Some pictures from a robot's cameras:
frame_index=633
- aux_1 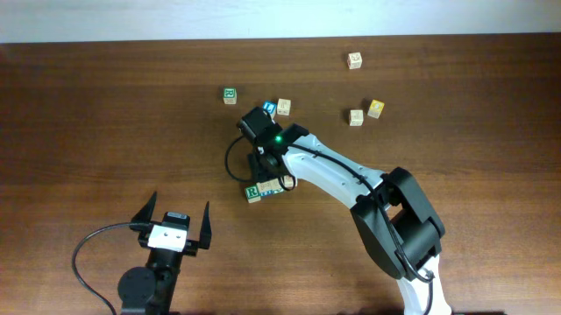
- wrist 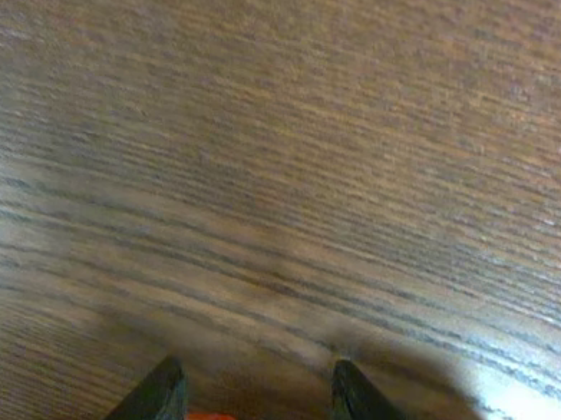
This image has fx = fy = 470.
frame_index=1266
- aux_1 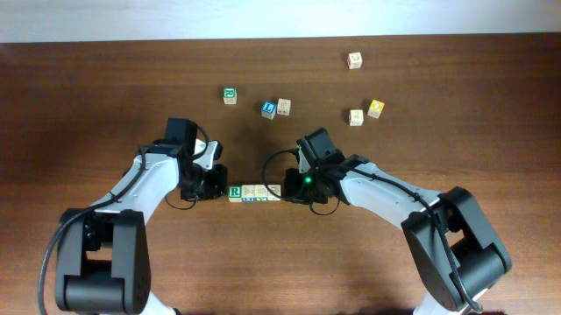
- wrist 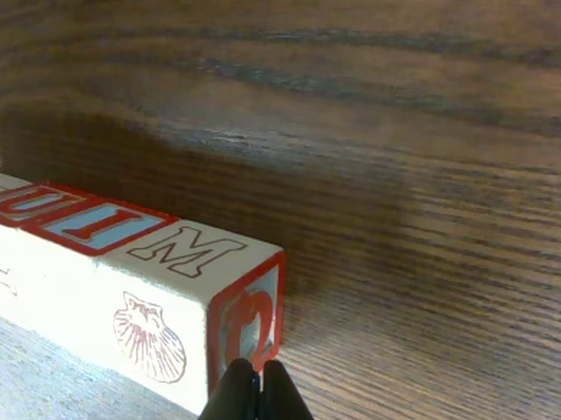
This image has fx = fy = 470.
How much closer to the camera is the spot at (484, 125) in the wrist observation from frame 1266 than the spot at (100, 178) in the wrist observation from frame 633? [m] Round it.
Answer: 0.03 m.
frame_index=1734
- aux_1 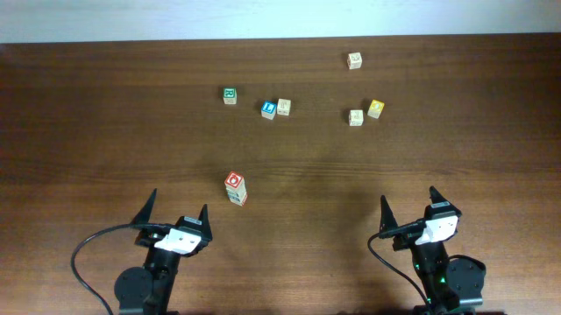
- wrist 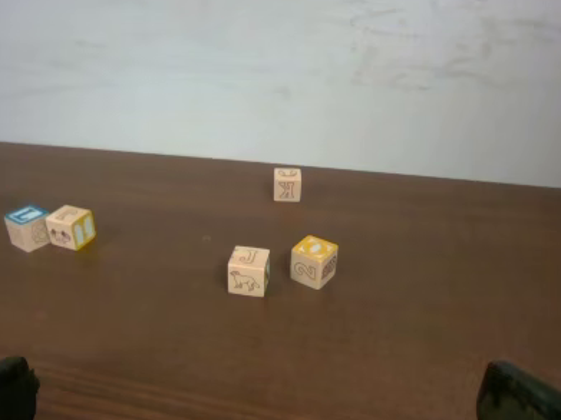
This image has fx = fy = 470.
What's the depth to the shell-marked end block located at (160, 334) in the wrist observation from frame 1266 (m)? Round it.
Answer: 0.09 m.
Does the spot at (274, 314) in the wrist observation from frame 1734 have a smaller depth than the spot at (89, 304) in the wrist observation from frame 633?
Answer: No.
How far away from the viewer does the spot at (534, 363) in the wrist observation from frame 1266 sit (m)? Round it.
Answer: 0.09 m.
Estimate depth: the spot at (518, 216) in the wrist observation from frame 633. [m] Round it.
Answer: 0.11 m.
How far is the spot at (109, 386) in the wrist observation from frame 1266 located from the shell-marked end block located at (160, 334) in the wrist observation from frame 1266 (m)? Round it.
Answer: 0.09 m.
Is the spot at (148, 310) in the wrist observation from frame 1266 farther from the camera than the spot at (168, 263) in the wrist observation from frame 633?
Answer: No.
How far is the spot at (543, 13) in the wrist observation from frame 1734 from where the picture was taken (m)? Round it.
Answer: 0.52 m.
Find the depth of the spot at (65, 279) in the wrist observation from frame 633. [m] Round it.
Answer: 0.12 m.
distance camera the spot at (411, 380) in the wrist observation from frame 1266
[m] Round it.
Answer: 0.10 m.
